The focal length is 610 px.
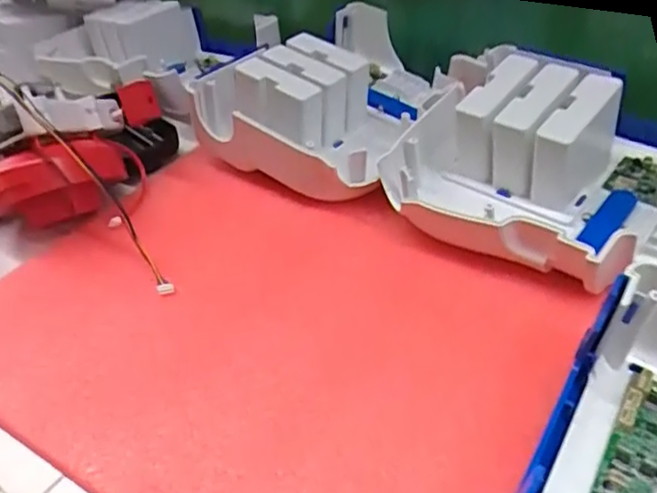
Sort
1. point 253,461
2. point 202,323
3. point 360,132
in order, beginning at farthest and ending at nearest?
1. point 360,132
2. point 202,323
3. point 253,461

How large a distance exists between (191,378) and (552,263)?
0.18 meters

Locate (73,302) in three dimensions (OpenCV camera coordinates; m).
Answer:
(-0.141, 0.031, 0.335)

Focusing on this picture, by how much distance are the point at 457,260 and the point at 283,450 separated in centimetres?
14.0

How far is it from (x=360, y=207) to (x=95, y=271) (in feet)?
0.52

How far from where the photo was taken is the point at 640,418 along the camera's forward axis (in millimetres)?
226

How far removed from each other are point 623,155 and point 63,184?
32.5 centimetres

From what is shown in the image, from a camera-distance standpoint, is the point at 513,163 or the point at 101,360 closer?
the point at 101,360

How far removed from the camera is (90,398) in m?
0.28

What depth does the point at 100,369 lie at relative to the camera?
29.6 centimetres

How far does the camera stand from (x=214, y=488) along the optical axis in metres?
0.24

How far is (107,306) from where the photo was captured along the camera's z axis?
32.8 cm

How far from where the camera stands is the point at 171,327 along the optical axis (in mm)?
310

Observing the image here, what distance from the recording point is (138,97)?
427mm

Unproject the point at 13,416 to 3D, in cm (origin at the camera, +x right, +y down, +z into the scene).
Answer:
(-14.2, 7.7, 27.4)

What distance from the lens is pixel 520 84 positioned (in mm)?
333

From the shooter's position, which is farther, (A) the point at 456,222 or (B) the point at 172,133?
(B) the point at 172,133

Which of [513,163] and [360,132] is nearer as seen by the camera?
[513,163]

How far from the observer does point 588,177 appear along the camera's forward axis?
342 mm

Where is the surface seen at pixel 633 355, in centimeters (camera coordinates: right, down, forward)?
(12.3, 4.4, 24.4)

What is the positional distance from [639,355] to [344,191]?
0.18 m

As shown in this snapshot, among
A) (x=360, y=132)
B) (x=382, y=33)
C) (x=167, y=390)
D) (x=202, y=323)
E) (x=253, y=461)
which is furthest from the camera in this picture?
(x=382, y=33)
